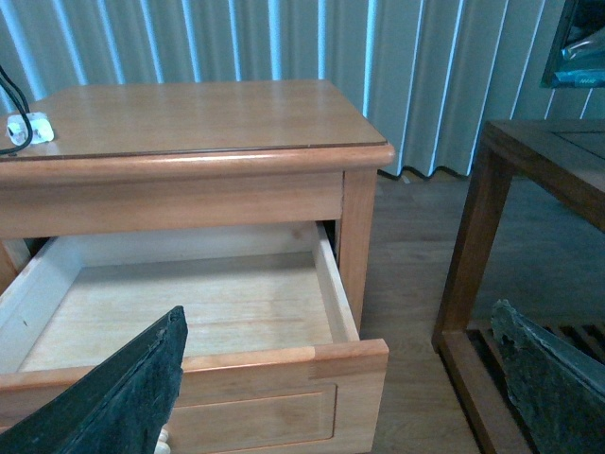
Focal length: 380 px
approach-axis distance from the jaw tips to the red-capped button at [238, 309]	Not in frame
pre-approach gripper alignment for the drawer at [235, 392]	Left 5.8 cm, down 17.3 cm
